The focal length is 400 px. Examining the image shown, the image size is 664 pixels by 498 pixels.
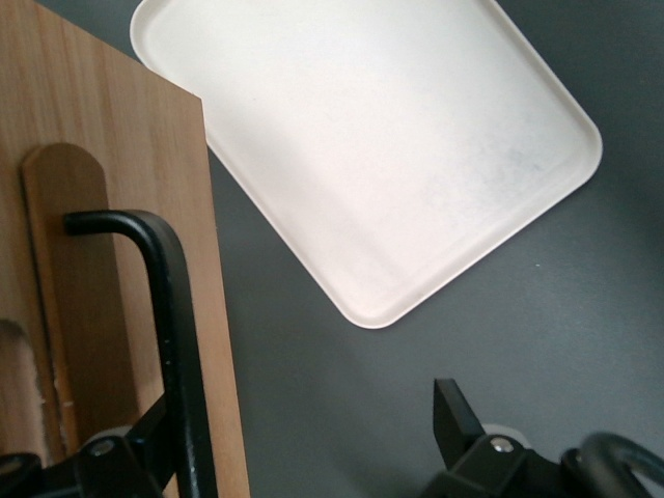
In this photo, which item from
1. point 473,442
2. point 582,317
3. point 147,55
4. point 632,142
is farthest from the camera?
point 147,55

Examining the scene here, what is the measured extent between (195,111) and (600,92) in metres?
0.325

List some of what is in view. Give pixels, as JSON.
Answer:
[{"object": "black wire handle", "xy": [170, 310]}]

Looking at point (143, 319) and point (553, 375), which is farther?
point (553, 375)

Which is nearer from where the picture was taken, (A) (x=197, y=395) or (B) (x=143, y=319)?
(A) (x=197, y=395)

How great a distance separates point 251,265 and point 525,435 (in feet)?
1.028

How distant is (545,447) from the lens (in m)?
0.379

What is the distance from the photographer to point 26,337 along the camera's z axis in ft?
0.370

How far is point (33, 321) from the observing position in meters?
0.115

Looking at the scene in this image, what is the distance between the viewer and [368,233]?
0.378 m

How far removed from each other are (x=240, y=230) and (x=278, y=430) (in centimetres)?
21.4

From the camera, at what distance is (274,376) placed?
1.357 feet

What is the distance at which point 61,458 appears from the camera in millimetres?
119

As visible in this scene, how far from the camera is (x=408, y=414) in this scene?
0.396 m

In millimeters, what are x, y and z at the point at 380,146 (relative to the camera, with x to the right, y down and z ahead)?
(40, -94, 367)

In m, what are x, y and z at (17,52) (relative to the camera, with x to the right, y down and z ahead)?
(-0.096, -0.059, 0.119)

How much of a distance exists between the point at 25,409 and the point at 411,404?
0.343 meters

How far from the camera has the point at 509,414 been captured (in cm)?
38.0
